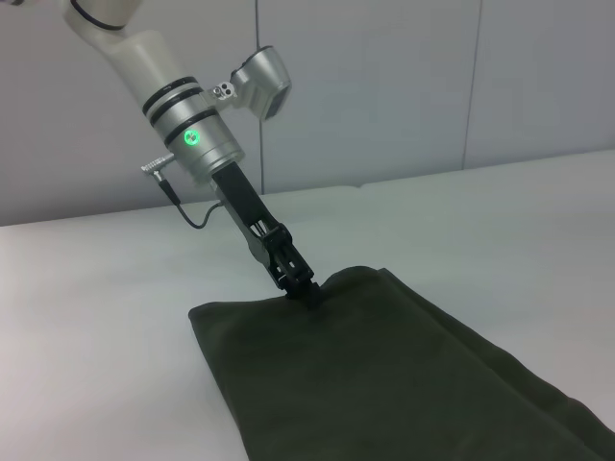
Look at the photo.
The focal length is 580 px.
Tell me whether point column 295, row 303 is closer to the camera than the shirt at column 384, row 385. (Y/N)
N
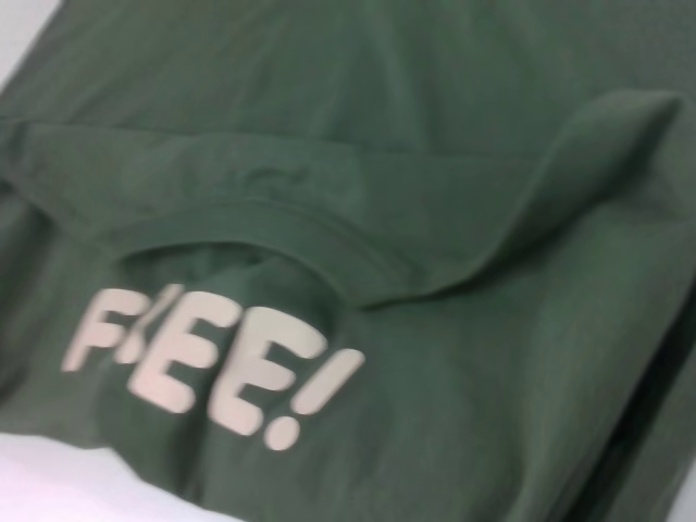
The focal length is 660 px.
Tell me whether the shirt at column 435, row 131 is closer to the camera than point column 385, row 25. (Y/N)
Y
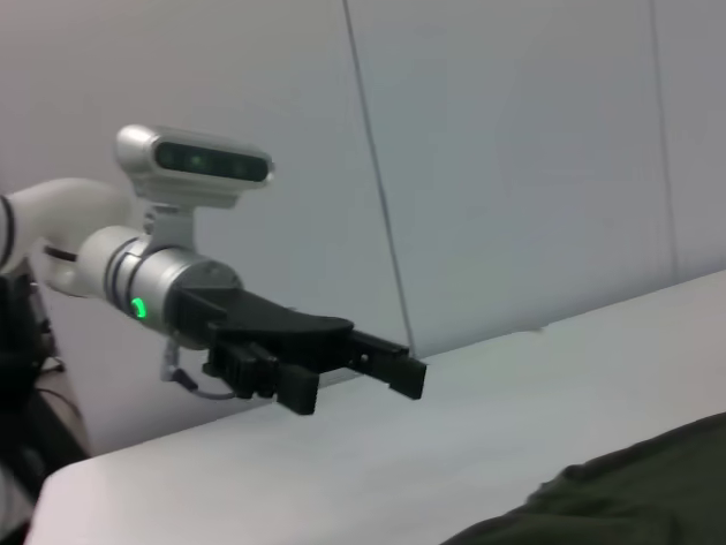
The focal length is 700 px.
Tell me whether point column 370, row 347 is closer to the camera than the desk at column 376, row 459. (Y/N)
Y
